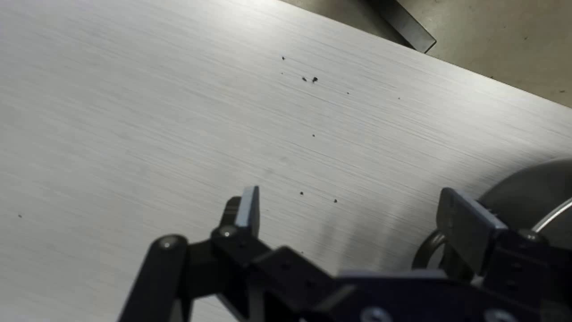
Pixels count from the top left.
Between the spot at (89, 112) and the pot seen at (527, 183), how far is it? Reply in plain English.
approx 469 mm

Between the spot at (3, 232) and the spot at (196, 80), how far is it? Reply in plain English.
approx 317 mm

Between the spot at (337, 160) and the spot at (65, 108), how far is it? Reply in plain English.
approx 324 mm

